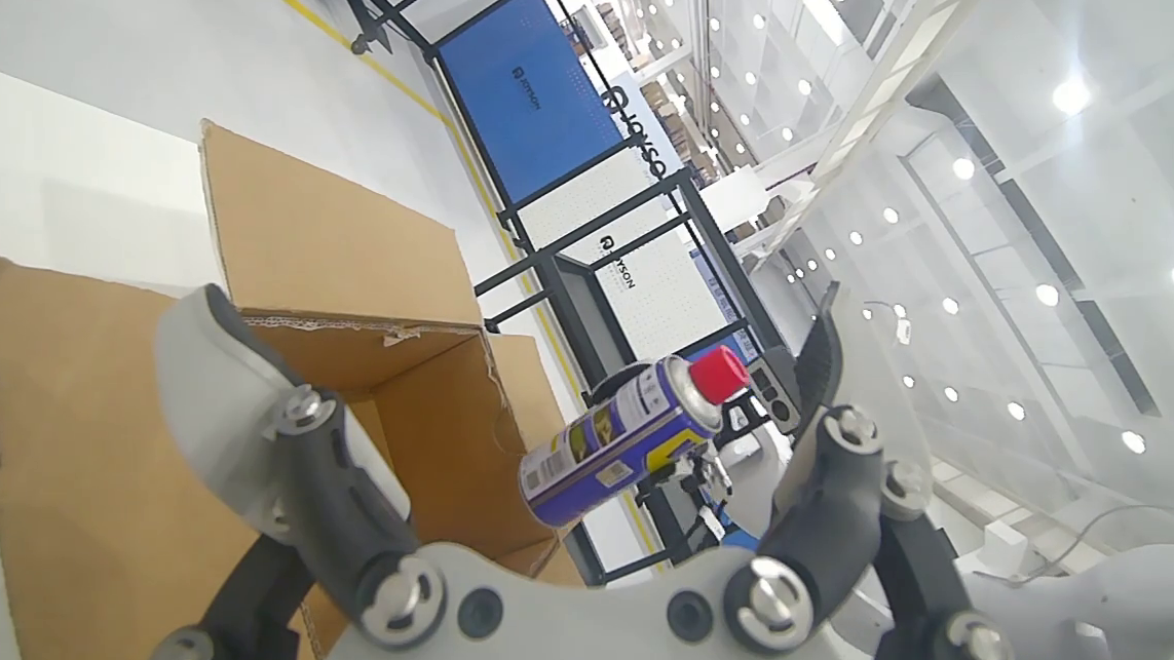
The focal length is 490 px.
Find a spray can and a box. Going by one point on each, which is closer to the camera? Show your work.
Spray can: at (632, 440), depth ≈ 34.1 cm
Box: at (102, 454), depth ≈ 15.6 cm
Depths: 15.6 < 34.1
Answer: box
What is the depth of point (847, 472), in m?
0.072
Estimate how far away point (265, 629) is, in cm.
7.4
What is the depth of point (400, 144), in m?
2.527
